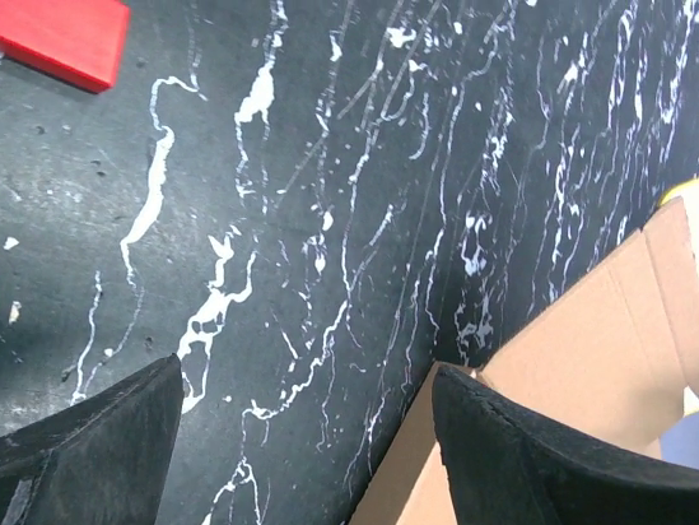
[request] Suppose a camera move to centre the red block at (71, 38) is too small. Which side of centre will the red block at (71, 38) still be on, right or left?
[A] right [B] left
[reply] [B] left
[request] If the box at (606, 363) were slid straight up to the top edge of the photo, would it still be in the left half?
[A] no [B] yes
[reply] [A] no
